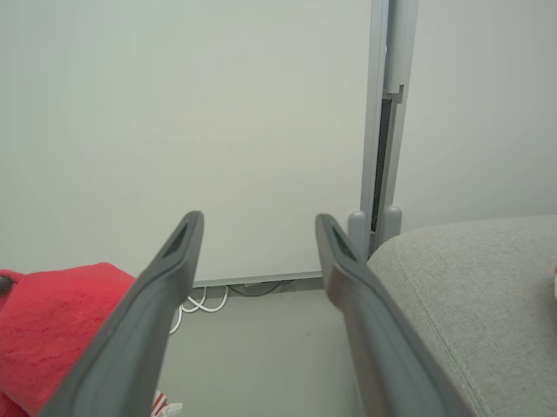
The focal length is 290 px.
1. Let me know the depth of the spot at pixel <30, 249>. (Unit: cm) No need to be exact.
Somewhere near 63 cm.
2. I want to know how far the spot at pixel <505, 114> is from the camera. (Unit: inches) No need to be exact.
Around 23 in.
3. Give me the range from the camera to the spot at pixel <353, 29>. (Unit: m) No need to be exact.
Looks like 0.48 m.
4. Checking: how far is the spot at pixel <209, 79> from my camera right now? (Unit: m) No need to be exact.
I'd say 0.50 m.
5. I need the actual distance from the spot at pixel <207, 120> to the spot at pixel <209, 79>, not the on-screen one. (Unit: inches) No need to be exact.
About 3 in, straight-line.
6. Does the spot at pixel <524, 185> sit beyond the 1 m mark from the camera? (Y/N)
N
